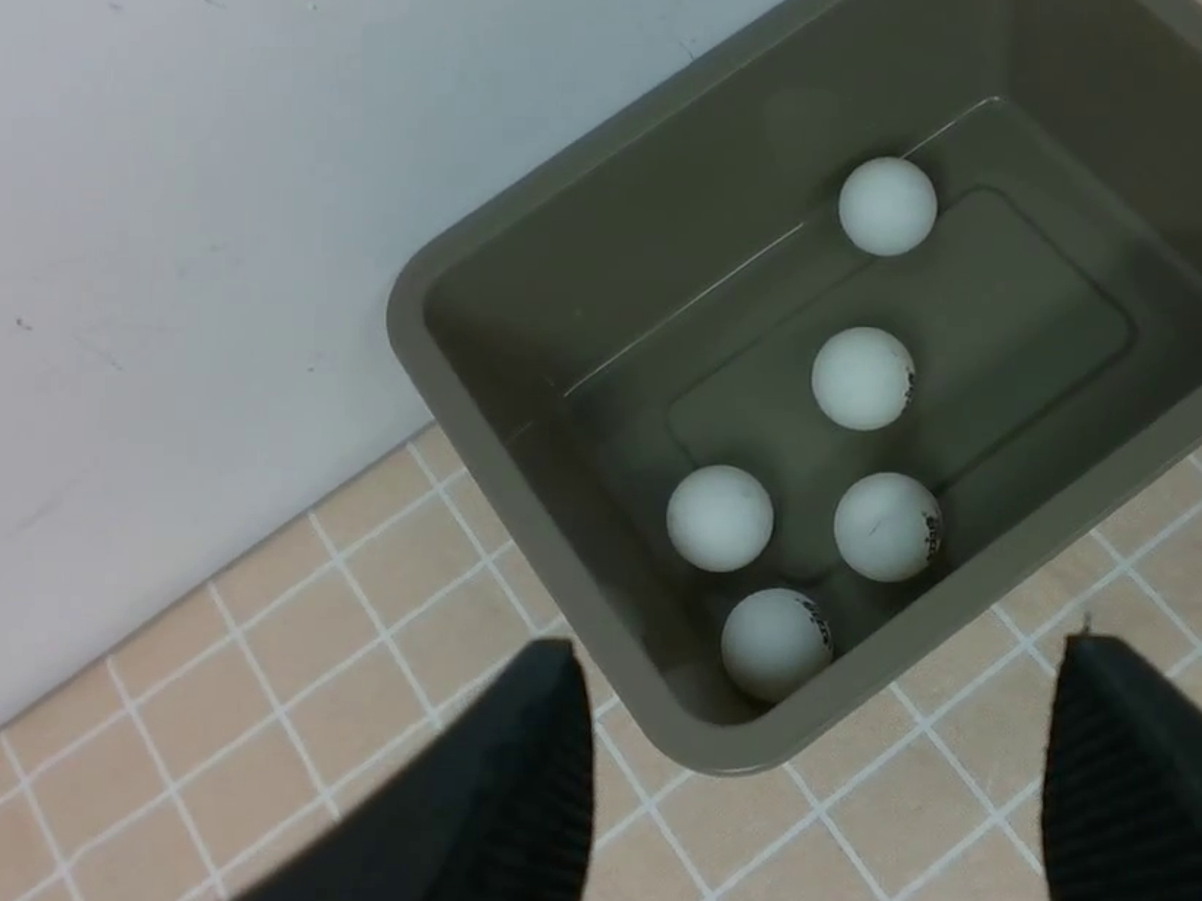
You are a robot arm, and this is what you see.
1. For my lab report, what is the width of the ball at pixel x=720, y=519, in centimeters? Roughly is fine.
Roughly 4cm.
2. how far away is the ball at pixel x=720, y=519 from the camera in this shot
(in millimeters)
Roughly 476mm.
